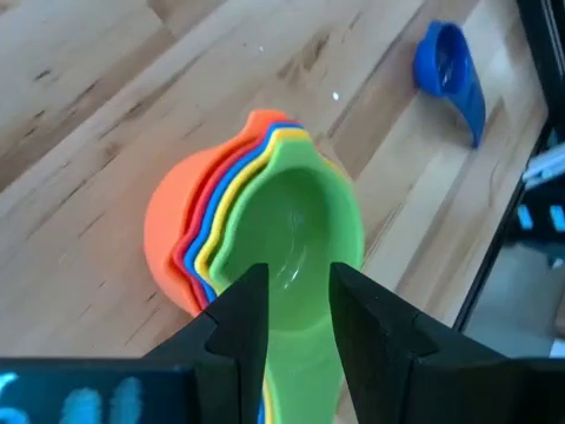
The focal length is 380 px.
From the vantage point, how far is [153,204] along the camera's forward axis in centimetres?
16.7

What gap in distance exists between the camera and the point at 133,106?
16.5cm

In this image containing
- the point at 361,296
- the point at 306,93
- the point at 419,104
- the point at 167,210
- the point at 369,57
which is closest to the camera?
the point at 361,296

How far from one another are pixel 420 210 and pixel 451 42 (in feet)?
0.416

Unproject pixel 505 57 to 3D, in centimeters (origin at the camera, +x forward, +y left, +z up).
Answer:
(38.7, -22.2, 15.5)

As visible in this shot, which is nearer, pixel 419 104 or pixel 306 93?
pixel 306 93

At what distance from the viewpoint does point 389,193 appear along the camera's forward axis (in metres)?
0.279

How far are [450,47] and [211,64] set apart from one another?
0.197 meters

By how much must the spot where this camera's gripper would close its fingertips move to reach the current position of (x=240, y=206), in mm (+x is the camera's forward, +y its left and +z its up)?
(16, 20, 22)

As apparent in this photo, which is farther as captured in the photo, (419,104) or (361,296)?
(419,104)

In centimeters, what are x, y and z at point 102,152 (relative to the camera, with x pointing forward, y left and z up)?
(15.8, 7.6, 2.5)

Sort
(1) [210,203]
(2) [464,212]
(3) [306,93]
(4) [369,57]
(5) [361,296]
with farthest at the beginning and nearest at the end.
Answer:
(2) [464,212]
(4) [369,57]
(3) [306,93]
(1) [210,203]
(5) [361,296]

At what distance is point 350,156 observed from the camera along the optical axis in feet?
0.828

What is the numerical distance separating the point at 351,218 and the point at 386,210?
0.128m

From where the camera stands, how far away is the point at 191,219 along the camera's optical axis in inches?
4.94

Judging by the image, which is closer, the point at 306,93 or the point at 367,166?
the point at 306,93

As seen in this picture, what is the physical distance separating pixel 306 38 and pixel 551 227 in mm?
542

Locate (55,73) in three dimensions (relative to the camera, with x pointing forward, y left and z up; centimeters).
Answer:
(14.6, 8.9, 5.5)

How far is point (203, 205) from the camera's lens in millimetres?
125

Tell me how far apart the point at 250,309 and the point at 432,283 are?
0.281 meters

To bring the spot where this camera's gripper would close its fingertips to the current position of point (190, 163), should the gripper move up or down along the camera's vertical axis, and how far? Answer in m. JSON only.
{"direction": "up", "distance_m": 0.041}

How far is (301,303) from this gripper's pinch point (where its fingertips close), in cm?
5.3

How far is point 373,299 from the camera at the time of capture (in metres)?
0.082

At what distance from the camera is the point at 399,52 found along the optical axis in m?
0.281

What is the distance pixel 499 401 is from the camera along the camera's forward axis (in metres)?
0.042

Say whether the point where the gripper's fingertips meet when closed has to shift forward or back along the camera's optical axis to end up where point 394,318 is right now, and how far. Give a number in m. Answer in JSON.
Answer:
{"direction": "back", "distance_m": 0.037}

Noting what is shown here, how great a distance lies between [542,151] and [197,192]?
0.470 metres
